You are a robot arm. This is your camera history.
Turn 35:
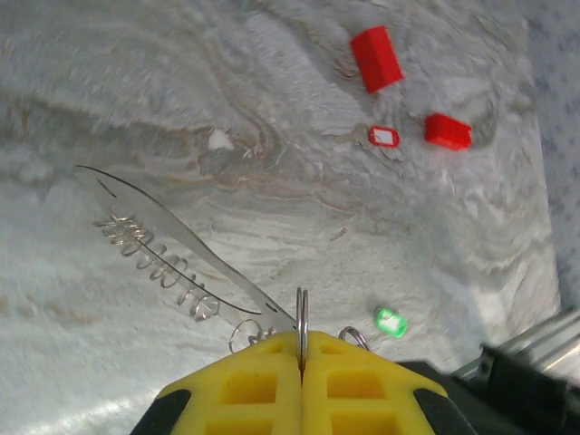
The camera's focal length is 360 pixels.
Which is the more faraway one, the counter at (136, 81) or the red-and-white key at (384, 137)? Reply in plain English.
Comparing the red-and-white key at (384, 137) and the counter at (136, 81), the more distant object is the red-and-white key.
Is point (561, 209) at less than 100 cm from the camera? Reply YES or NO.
YES.
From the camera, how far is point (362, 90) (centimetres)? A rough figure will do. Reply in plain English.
The scene depth at point (362, 90) is 39 cm.
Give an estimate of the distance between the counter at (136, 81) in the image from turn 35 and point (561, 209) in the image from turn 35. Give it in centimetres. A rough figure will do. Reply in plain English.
Between the counter at (136, 81) in the image from turn 35 and point (561, 209) in the image from turn 35, the distance is 72 cm.
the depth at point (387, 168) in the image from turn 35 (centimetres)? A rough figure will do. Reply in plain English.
The photo places point (387, 168) in the image from turn 35 at a depth of 40 cm.
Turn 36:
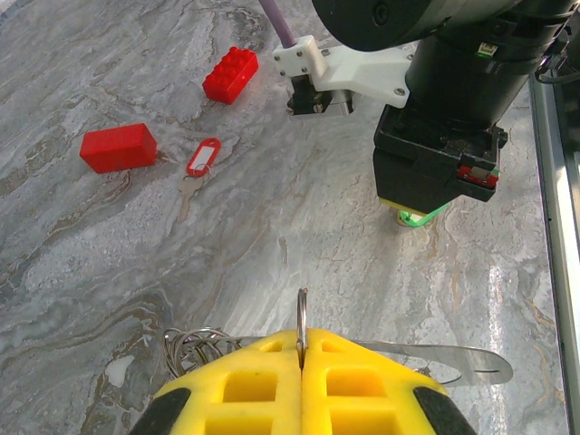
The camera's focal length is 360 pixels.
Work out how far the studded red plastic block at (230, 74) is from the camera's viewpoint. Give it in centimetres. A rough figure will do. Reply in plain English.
The estimated depth of the studded red plastic block at (230, 74) from the camera is 37 cm.
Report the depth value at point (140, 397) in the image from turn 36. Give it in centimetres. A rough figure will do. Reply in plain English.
The camera is separated from point (140, 397) in the image from turn 36 by 24 cm.
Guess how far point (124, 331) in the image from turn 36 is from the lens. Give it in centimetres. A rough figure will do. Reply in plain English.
Seen from the camera, point (124, 331) in the image from turn 36 lies at a depth of 27 cm.
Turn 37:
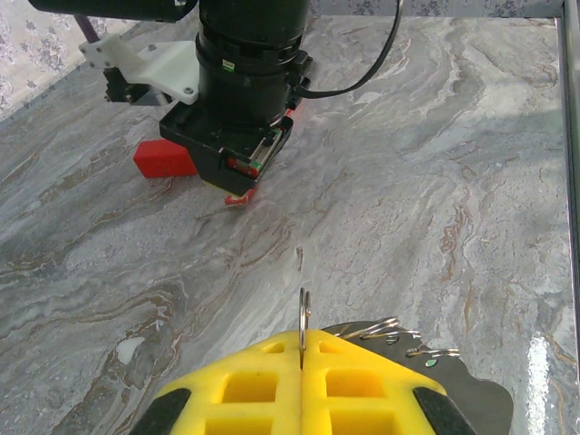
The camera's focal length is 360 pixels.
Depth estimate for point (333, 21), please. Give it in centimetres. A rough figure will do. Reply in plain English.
In this image, the depth of point (333, 21) is roughly 57 cm.
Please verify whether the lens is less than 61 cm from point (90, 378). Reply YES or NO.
YES.
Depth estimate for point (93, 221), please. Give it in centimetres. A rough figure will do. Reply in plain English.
The photo places point (93, 221) at a depth of 36 cm.
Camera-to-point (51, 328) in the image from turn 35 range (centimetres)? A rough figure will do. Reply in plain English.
The distance from the camera to point (51, 328) in the image from turn 35 is 23 cm.
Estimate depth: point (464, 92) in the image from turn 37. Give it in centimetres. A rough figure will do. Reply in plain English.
Point (464, 92) in the image from turn 37 has a depth from the camera of 41 cm.
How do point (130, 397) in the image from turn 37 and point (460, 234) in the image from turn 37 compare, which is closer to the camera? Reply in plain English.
From the camera's viewpoint, the closer of point (130, 397) in the image from turn 37 and point (460, 234) in the image from turn 37 is point (130, 397) in the image from turn 37.
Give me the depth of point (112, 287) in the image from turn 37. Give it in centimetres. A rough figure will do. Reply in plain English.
In camera coordinates, point (112, 287) in the image from turn 37 has a depth of 31 cm.
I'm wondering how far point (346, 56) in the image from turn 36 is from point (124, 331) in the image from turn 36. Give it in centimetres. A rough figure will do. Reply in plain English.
The Euclidean distance from point (124, 331) in the image from turn 36 to point (346, 56) in the image from turn 36 measures 25 cm.
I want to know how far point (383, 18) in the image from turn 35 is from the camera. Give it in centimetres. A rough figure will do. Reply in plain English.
The scene depth at point (383, 18) in the image from turn 35 is 42 cm.
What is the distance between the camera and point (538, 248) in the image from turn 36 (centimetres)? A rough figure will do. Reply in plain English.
From the look of it, point (538, 248) in the image from turn 36 is 26 cm from the camera.
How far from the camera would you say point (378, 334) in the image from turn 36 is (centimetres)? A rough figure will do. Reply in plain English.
Point (378, 334) in the image from turn 36 sits 25 cm from the camera.
